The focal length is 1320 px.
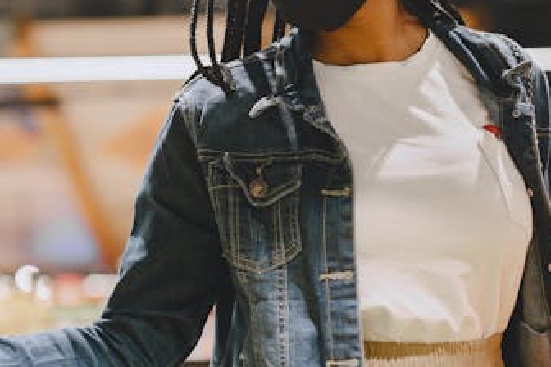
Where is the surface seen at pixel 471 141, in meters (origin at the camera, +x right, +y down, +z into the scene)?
(0.25, -0.05, 1.75)

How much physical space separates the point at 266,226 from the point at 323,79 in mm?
228

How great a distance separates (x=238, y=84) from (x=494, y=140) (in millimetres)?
349

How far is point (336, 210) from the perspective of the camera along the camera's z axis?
5.58 ft

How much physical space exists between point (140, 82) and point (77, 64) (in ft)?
3.24

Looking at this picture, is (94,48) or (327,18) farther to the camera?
(94,48)

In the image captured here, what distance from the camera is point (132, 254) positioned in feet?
5.76

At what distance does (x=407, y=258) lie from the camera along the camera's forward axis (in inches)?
66.0

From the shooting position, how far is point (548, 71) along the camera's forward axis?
344 inches

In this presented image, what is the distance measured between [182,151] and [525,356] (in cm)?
53

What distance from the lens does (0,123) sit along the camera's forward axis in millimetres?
8079

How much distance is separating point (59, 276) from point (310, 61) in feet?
14.2

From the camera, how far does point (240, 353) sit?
1747 millimetres

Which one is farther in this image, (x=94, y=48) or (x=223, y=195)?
(x=94, y=48)

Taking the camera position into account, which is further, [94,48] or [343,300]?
[94,48]

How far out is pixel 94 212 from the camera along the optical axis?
8.54m

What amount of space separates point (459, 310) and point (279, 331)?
226mm

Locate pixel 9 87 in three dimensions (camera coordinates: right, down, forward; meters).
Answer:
(-1.61, -0.58, 7.85)

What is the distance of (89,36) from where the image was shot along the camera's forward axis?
7425 millimetres

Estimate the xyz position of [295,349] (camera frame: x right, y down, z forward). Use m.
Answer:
(0.03, 0.21, 1.66)

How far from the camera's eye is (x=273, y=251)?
171 centimetres
